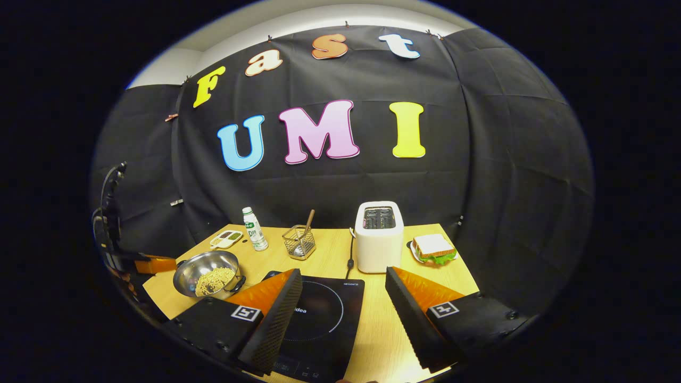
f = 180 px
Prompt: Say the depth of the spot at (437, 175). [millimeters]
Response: Somewhere near 717 millimeters.

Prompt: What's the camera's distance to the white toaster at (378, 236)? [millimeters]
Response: Approximately 368 millimeters.

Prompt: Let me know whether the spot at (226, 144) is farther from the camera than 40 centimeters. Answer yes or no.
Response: yes

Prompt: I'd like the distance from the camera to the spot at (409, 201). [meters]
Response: About 0.774 meters.

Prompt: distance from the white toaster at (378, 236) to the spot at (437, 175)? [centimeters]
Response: About 55.5 centimeters.

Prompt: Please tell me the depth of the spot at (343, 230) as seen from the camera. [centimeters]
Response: Maybe 73.4 centimeters.

